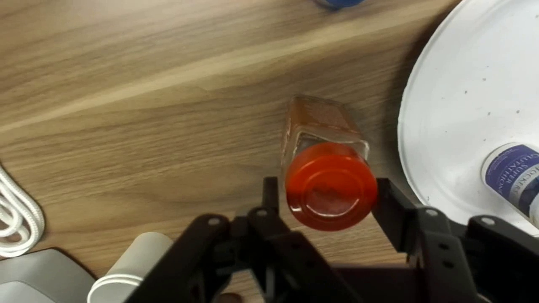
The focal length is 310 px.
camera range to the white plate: 22.9 cm.
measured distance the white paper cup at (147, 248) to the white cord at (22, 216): 12.2 cm.
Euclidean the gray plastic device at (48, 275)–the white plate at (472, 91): 39.2 cm.
